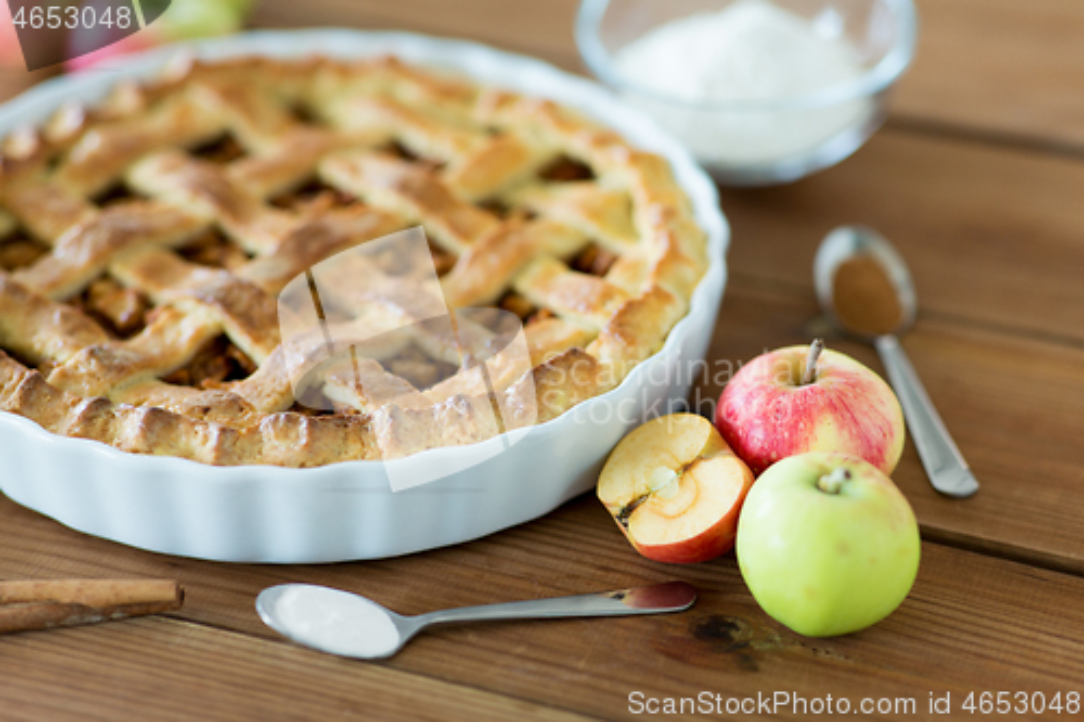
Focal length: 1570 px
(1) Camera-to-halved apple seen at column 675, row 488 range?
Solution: 0.523 m
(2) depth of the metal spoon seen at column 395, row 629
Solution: 0.495 m
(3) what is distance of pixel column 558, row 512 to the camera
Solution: 0.552 m
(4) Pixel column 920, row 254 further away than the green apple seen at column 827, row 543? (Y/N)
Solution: Y
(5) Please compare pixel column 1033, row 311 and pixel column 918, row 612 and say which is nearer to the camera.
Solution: pixel column 918, row 612
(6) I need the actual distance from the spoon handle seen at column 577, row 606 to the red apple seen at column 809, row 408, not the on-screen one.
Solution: 0.101 m
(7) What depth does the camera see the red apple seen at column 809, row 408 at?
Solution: 0.522 m
